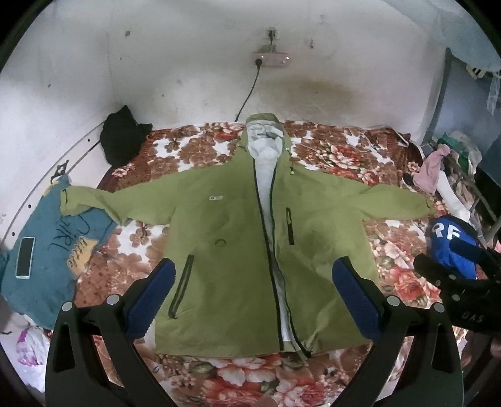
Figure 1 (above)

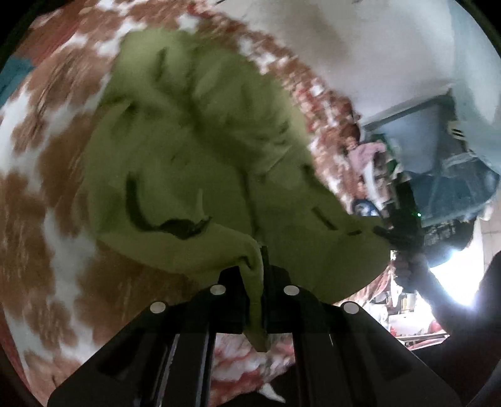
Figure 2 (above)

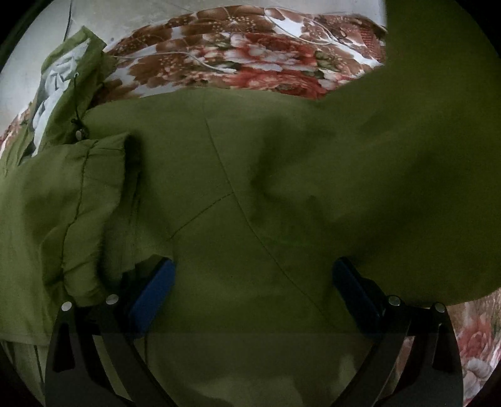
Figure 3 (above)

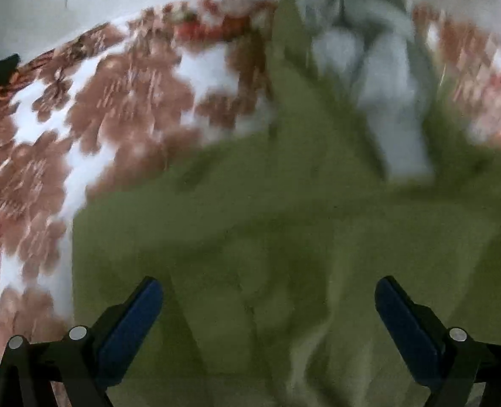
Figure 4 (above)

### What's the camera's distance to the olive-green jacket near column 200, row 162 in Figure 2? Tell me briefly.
323 millimeters from the camera.

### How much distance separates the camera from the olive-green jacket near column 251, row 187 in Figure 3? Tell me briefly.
About 136 millimeters from the camera.

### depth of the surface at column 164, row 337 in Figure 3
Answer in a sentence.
It's 95 millimeters away.

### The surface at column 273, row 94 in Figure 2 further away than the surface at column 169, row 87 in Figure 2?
yes

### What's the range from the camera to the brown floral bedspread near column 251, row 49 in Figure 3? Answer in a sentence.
The camera is 274 millimeters from the brown floral bedspread near column 251, row 49 in Figure 3.

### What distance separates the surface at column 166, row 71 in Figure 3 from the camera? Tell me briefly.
246 millimeters from the camera.

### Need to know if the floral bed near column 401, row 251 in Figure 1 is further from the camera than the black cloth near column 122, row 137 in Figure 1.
no

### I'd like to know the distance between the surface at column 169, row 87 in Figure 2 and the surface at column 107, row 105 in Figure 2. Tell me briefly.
Approximately 125 millimeters.

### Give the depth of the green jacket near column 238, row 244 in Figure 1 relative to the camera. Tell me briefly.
Around 549 millimeters.

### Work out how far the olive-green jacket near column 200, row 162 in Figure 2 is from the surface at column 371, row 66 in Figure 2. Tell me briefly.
Just about 1132 millimeters.

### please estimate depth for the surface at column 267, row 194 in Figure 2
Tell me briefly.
376 millimeters or so.

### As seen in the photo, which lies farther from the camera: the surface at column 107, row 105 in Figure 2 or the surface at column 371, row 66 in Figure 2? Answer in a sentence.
The surface at column 371, row 66 in Figure 2 sits farther back.

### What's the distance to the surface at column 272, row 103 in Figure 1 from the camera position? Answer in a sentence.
The depth is 954 millimeters.

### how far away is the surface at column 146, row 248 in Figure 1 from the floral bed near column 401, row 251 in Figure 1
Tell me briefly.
Somewhere around 859 millimeters.

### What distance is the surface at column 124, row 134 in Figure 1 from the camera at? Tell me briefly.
809 millimeters or so.

